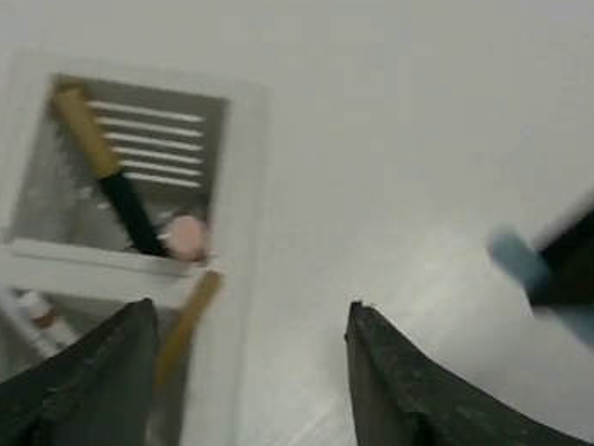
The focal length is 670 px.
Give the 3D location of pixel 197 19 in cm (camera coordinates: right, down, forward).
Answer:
(-6.8, -13.8, 45.7)

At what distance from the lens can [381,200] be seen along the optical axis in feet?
1.371

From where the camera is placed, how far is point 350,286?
39.2 centimetres

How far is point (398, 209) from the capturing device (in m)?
0.417

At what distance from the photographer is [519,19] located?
49.6 centimetres

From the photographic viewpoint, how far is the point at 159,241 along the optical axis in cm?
31.5

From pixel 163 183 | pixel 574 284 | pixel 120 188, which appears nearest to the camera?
pixel 574 284

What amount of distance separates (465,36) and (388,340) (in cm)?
40.8

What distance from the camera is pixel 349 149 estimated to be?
430 millimetres

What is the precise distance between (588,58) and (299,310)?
28.9cm

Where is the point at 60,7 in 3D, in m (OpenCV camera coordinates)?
(-0.158, -0.144, 0.444)

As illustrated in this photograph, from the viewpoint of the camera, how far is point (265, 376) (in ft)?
1.190

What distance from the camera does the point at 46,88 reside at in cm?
27.1

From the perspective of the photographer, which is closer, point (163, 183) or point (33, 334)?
point (33, 334)

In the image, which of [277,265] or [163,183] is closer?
[163,183]

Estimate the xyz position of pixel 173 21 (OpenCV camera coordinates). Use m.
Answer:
(-0.084, -0.136, 0.453)

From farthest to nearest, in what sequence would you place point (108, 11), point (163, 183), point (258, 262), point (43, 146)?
point (108, 11)
point (258, 262)
point (163, 183)
point (43, 146)

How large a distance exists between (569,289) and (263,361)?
0.179 metres

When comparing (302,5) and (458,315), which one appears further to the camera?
(302,5)

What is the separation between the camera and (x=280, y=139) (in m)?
0.426

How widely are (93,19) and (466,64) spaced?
0.258 metres

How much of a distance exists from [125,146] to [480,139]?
24.1 centimetres

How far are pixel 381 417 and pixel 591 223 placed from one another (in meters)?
0.166
